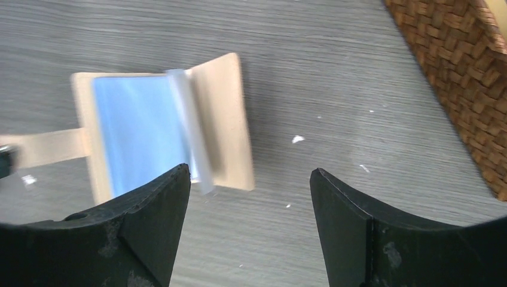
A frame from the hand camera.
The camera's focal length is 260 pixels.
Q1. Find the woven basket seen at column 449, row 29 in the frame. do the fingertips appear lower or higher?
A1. The fingertips are lower in the frame.

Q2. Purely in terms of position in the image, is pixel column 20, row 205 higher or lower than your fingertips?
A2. Pixel column 20, row 205 is lower in the image.

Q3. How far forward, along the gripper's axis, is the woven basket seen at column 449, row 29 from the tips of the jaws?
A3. It's 0.081 meters.

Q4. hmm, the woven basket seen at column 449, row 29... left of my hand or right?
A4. That's right.

